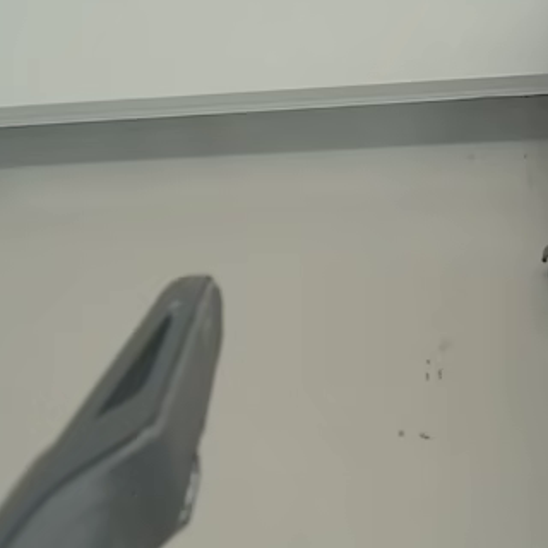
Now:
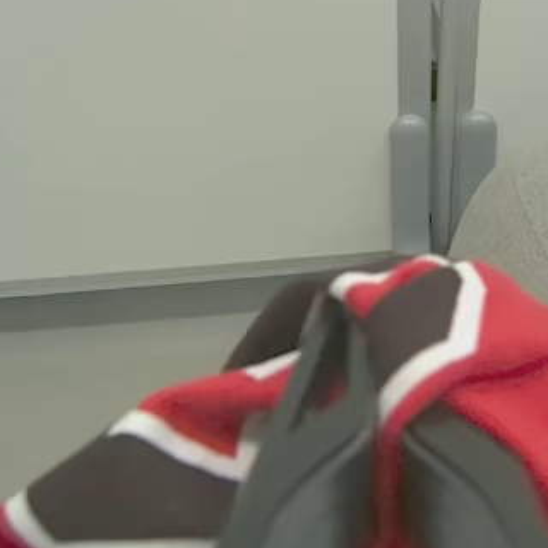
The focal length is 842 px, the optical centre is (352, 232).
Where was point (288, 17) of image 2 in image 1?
out of view
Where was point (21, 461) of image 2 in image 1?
[102, 320]
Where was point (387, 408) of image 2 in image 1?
moved
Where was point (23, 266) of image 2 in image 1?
[102, 84]
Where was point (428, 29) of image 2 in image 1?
out of view
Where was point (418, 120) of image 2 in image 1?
out of view
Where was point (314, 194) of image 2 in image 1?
out of view
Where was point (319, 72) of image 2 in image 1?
out of view
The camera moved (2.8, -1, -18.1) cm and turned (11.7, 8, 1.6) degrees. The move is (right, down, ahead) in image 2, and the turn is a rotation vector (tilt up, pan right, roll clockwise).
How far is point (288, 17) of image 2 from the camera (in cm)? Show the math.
Match in image 1: out of view, so can't triangulate
Estimated depth ≈ 77.6 cm
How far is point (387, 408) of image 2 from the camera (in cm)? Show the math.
Match in image 1: it moved, so can't triangulate
Estimated depth ≈ 8.7 cm
